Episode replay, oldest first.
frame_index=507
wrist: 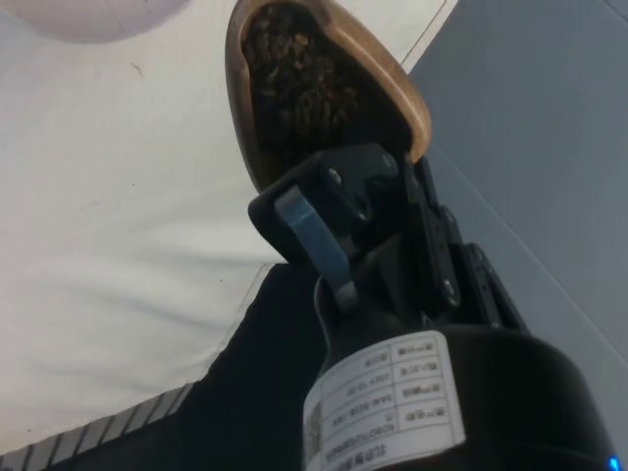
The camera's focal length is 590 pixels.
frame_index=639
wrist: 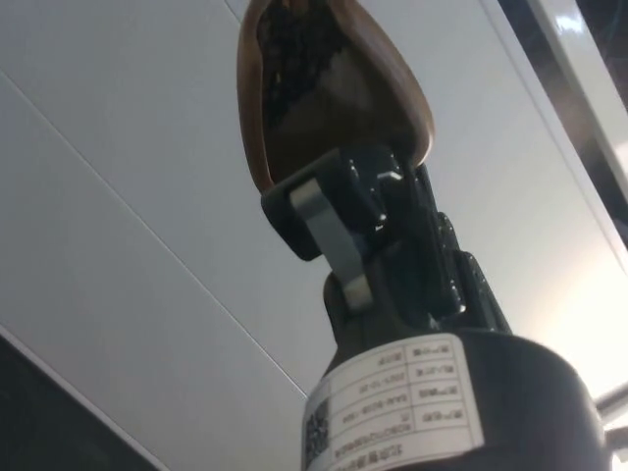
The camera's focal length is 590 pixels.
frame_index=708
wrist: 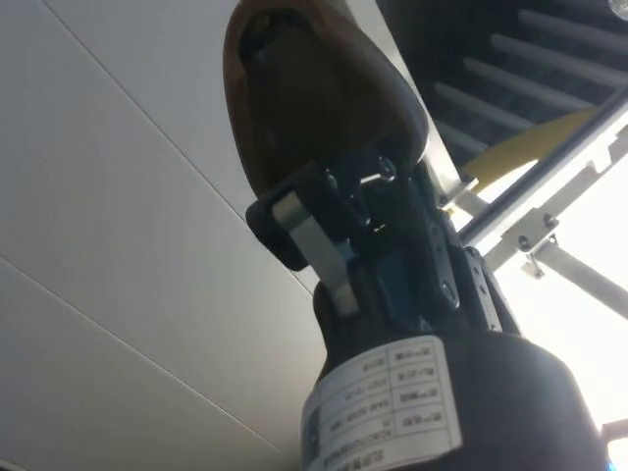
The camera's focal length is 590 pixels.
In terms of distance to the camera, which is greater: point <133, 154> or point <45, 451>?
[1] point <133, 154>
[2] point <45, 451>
[2] point <45, 451>
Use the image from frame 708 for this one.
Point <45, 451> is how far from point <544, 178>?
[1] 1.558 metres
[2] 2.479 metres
[1] 1.558 metres
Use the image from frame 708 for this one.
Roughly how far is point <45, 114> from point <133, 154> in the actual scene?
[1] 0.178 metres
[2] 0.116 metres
[1] 0.178 metres
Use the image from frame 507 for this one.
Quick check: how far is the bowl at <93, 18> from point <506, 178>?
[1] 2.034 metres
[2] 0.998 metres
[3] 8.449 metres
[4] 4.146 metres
[2] 0.998 metres
